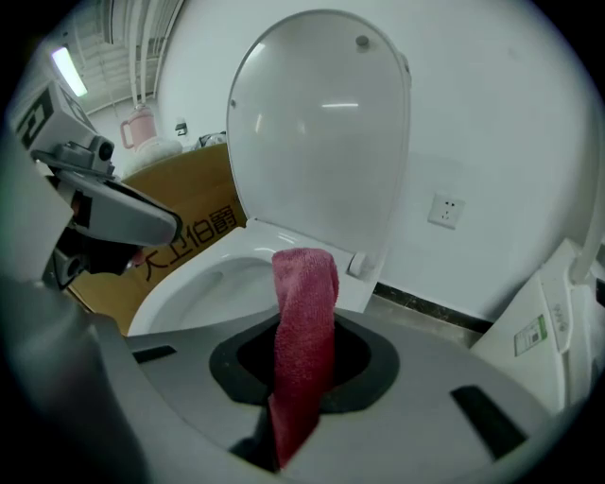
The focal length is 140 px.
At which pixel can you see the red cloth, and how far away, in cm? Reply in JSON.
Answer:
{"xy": [304, 322], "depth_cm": 6.7}

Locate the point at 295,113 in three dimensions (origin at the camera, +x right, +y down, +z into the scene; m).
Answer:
(-0.014, -0.177, 0.167)

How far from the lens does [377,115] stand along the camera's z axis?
0.368 feet

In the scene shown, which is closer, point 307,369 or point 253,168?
point 307,369

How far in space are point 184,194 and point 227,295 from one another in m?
0.306

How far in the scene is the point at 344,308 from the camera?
0.171 m

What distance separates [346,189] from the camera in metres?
0.179

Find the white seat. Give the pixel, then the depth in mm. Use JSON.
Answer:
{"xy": [190, 285], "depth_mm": 257}

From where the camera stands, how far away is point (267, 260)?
10.86 inches

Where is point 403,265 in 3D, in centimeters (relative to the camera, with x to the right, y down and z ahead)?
(35.5, 10.2, 45.5)

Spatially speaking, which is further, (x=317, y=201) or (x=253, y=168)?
(x=253, y=168)

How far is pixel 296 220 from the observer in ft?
0.904

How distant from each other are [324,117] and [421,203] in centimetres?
35.1

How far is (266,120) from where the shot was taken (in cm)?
20.1

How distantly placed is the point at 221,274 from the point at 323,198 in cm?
32.0

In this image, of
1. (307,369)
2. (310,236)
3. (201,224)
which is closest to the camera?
(307,369)

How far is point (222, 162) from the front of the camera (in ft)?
1.242

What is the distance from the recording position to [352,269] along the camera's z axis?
0.208 m

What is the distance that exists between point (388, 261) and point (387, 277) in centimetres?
8.7
